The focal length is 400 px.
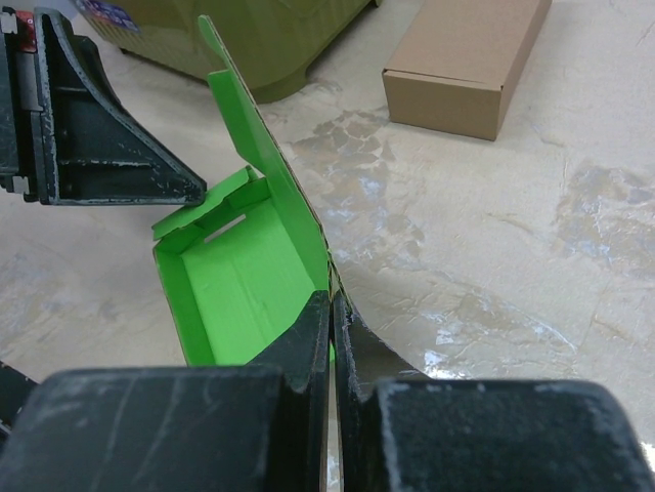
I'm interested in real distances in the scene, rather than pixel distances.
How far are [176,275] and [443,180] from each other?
0.21 metres

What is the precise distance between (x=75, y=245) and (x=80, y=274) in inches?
1.42

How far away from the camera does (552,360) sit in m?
0.24

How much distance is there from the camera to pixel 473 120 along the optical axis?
30.8cm

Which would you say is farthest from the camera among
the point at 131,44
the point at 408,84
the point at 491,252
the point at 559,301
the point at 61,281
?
the point at 131,44

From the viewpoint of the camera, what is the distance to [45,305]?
0.35 metres

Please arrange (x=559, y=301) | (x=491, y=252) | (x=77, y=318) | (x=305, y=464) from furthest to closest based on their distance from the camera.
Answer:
(x=77, y=318) > (x=491, y=252) > (x=559, y=301) > (x=305, y=464)

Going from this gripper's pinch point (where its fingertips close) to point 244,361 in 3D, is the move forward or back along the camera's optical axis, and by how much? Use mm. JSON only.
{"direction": "forward", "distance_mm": 83}

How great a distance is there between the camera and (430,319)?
10.40 inches

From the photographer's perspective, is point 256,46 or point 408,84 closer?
point 408,84

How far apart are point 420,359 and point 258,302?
107 millimetres

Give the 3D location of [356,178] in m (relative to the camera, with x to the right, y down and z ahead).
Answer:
(0.017, -0.061, 0.334)

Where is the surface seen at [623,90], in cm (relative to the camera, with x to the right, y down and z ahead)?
(22.7, -12.7, 31.4)

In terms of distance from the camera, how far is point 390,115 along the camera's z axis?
0.35 m

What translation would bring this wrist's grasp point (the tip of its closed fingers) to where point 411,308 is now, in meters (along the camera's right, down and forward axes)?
(0.053, 0.020, 0.122)

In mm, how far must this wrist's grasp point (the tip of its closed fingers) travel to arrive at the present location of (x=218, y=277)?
129

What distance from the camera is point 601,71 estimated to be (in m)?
0.33

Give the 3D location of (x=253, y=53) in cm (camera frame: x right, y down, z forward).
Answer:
(-7.1, -17.2, 34.7)

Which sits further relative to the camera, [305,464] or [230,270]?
[230,270]

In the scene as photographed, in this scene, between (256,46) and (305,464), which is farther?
(256,46)

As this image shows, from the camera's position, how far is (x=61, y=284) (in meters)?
0.35

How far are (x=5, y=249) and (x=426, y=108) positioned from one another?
421mm

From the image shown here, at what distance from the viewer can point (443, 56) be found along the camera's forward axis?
303mm

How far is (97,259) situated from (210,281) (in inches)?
6.64

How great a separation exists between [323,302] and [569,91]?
1.027 feet

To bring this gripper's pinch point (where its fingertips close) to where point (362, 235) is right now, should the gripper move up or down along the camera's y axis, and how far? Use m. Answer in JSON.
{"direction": "up", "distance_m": 0.031}

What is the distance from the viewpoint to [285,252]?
0.25 m
